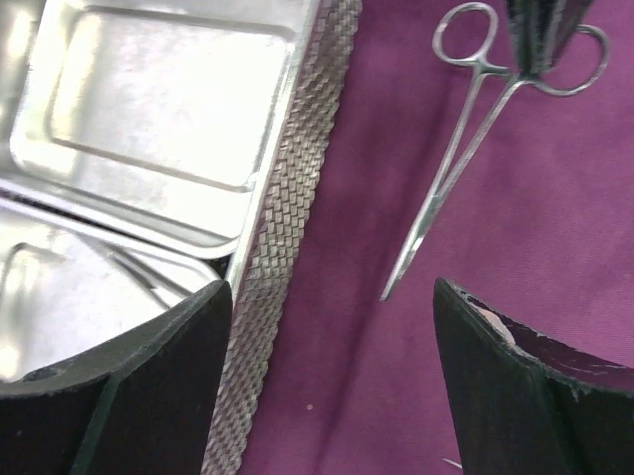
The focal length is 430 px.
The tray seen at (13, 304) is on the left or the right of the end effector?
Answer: Left
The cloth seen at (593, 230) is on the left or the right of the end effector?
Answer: Right
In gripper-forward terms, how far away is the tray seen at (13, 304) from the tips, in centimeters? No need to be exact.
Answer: 7 cm
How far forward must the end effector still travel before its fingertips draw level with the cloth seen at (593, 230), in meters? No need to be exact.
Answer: 0.04 m
